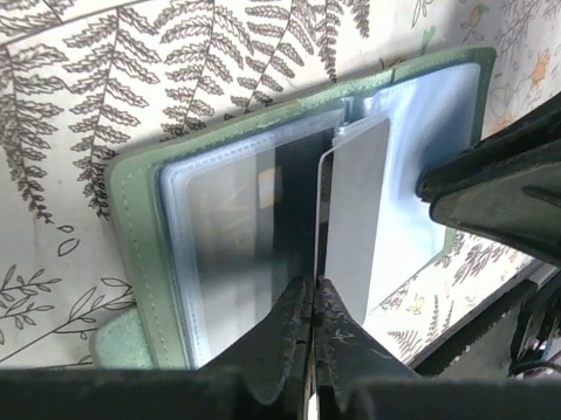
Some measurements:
Prompt: Suppose the frame gets spun around a half turn. Would the silvery card seen at column 361, row 213 then be to the right or left of the open wallet seen at column 134, row 219? Answer in JSON.
Response: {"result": "left"}

Prompt: Which side of the silvery card seen at column 361, row 213 is the inner side, facing the open wallet seen at column 134, row 219, in the image, right or left? Answer in JSON.
Response: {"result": "left"}

